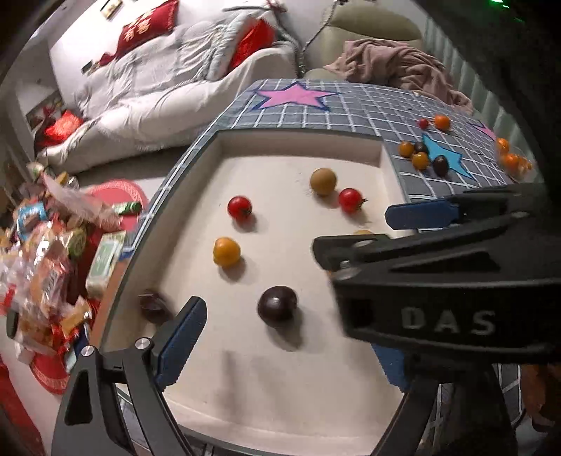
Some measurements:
Input: Is the spot at [276, 81] nearer to the point the photo was taken from than the spot at [207, 69]?
Output: Yes
Input: Give the depth of the spot at [141, 344] relative to the camera.
Output: 6.6 centimeters
Input: What's the distance to the spot at [269, 280] from the camera position?
Output: 15.6 centimeters
Input: What's the distance to the spot at [299, 358] from the camera position?
Output: 12.3 centimeters
Input: Estimate the camera's range to the spot at [323, 284].
Output: 15.2 centimeters
Input: I want to know how far the spot at [290, 225] is from the camera.
Output: 18.4 centimeters
